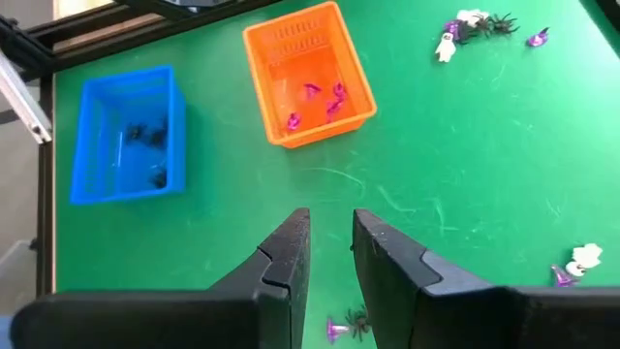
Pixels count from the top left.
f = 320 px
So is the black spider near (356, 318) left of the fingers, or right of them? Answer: Looks like right.
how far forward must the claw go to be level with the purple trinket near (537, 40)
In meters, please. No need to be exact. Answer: Approx. 0.31 meters.
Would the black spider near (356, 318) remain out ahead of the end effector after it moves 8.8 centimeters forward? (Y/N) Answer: Y
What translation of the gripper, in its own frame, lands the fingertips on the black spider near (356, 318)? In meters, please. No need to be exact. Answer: The gripper should go 0.04 meters right, 0.19 meters down and 0.15 meters forward.
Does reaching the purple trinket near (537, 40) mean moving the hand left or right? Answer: Right, no doubt.
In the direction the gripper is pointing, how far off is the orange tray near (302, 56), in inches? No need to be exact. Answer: About 13 inches, forward only.
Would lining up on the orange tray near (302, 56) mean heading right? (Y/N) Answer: N
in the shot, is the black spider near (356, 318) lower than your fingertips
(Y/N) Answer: Y.
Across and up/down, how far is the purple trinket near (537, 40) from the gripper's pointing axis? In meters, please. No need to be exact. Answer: Go 0.26 meters right and 0.07 meters up.
